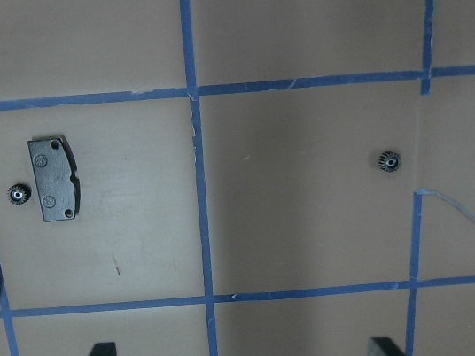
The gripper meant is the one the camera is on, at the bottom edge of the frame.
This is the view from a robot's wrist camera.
(1) My fingers need to get to the small toothed bearing gear at 20,191. Left or right, up or down, forward or back, by how much each? [centimetres]
Solution: left by 21.5, up by 3.6, forward by 28.5
